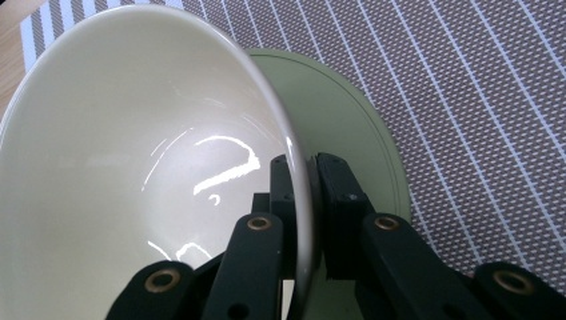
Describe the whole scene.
A black gripper is holding the rim of a glossy cream bowl, with one finger inside it and the other outside. A flat, round green object lies beside and partly behind the bowl. Underneath is a woven grey mat with pale stripes, and a bit of wood-coloured surface shows in the top left corner.

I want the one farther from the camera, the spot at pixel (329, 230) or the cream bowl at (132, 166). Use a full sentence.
In terms of distance to the camera, between the spot at pixel (329, 230) and the cream bowl at (132, 166) the larger belongs to the cream bowl at (132, 166).

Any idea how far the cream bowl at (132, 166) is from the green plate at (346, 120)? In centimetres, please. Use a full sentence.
From the cream bowl at (132, 166) to the green plate at (346, 120) it is 12.8 centimetres.

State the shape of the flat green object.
It is round.

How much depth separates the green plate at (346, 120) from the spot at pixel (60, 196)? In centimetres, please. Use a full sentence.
Compared with the green plate at (346, 120), the spot at pixel (60, 196) is farther from the lens by 3.5 centimetres.

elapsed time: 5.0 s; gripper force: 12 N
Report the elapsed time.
The elapsed time is 5.0 s.

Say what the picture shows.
The picture shows a black gripper pinching the edge of a cream bowl, next to a round green object on a striped mat.

